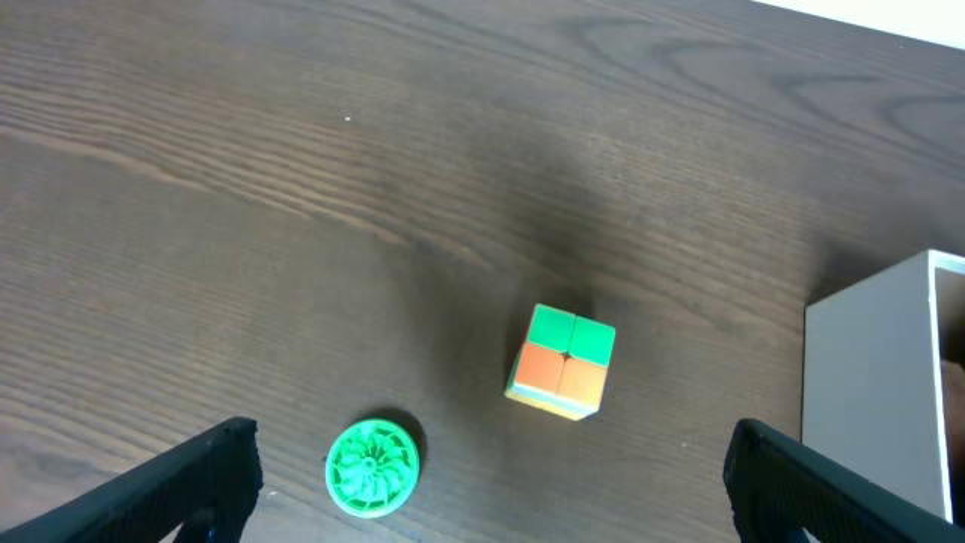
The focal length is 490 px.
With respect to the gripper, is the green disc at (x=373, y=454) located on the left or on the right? I'd say left.
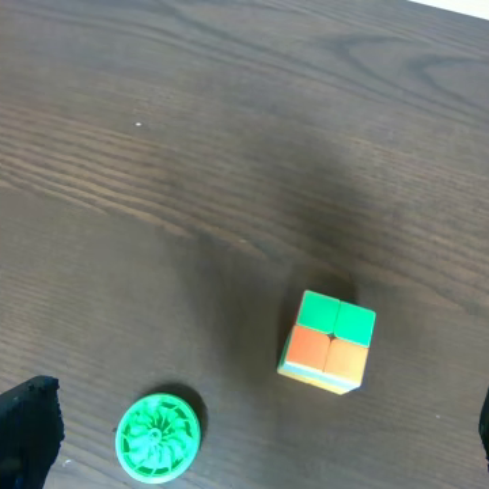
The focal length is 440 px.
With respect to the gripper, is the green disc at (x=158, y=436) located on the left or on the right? I'd say left.
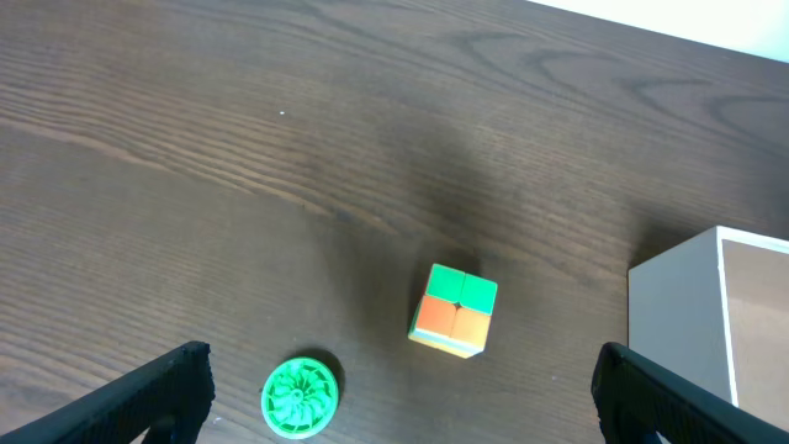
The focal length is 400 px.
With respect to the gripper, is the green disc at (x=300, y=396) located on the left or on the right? I'd say left.
